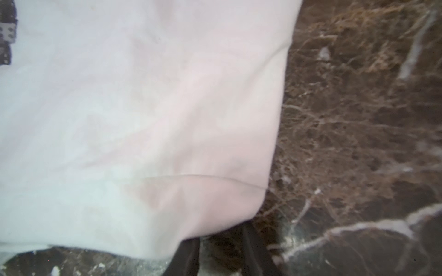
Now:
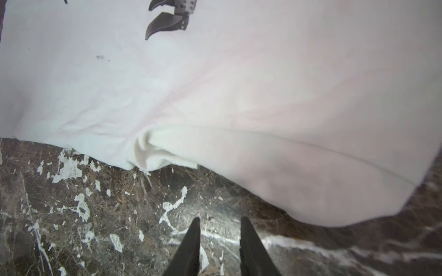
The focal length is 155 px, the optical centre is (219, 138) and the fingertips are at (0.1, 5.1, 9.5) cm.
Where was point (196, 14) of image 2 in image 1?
[19, 47]
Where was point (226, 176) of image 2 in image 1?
[82, 247]
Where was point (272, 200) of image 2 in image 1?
[142, 255]
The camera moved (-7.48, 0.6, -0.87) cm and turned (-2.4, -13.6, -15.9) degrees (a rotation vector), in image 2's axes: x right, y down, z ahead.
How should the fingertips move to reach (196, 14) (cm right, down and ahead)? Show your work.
Match in image 1: (19, 47)
Lens distortion: small
Without the rotation = (19, 47) rotated by (2.4, 13.6, 15.9) degrees = (116, 20)
Parallax in x = 116 − 196 = -80 px
Pixels from centre = 116 − 219 = -103 px
Depth = (focal length × move right − pixels from centre × move ahead) ÷ parallax = (155 × (-7.48) − (-103) × (-0.87)) ÷ (-80) = (-1159.4 − 89.61) ÷ (-80) = -1249.01 ÷ (-80) = 15.6 cm
Right of the camera ≈ -2.3 cm
Down from the camera ≈ -11.6 cm
From the fingertips = (right, down, depth) − fingertips = (-2.3, -11.6, 15.6) − (0.1, 5.1, 9.5) = (-2.4, -16.7, 6.1) cm
Between the fingers? no
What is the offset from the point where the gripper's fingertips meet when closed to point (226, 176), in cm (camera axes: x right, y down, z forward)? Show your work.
Match in image 1: (82, 247)
Lens distortion: small
Without the rotation = (82, 247) rotated by (2.4, 13.6, 15.9) degrees = (121, 192)
Parallax in x = 121 − 226 = -105 px
Pixels from centre = 121 − 219 = -98 px
Depth = (focal length × move right − pixels from centre × move ahead) ÷ parallax = (155 × (-7.48) − (-98) × (-0.87)) ÷ (-105) = (-1159.4 − 85.26) ÷ (-105) = -1244.66 ÷ (-105) = 11.9 cm
Right of the camera = (x − centre x) × depth ÷ focal length = (226 − 219) × 11.9 ÷ 155 = 0.5 cm
Down from the camera = (y − centre y) × depth ÷ focal length = (176 − 138) × 11.9 ÷ 155 = 2.9 cm
From the fingertips = (right, down, depth) − fingertips = (0.5, 2.9, 11.9) − (0.1, 5.1, 9.5) = (0.4, -2.2, 2.4) cm
Between the fingers? no
